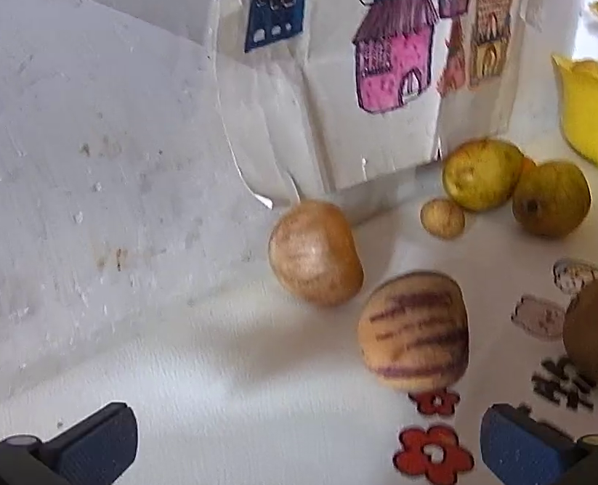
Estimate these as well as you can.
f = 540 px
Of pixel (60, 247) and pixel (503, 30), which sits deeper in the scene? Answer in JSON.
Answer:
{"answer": "pixel (503, 30)"}
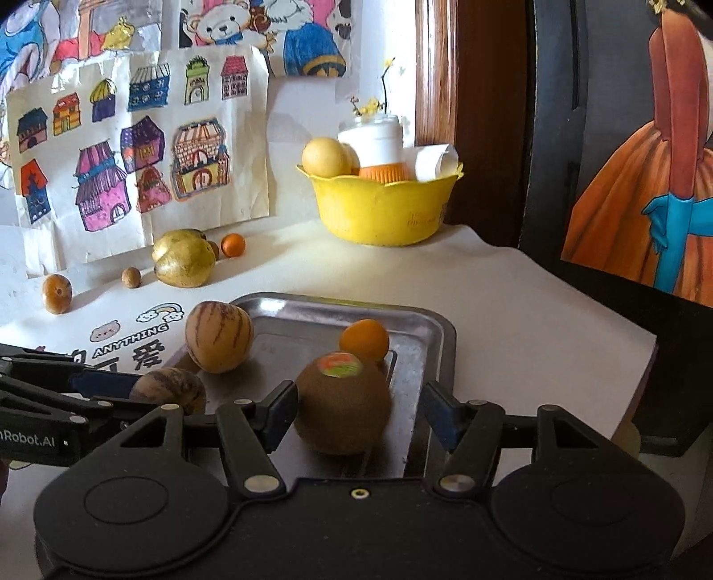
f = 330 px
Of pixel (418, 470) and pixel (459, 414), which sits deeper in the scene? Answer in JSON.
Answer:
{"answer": "pixel (418, 470)"}
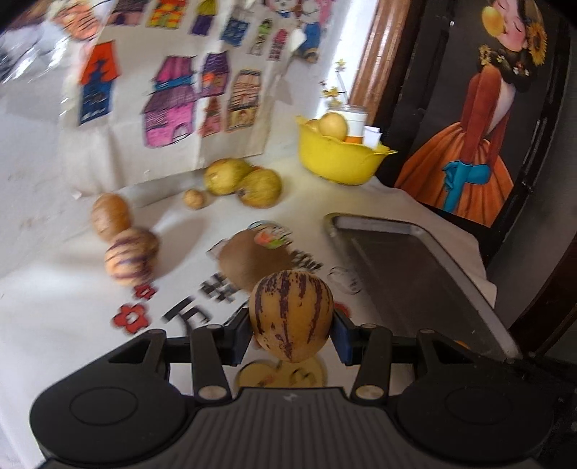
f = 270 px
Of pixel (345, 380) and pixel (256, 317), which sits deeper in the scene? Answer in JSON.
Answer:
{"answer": "pixel (345, 380)"}
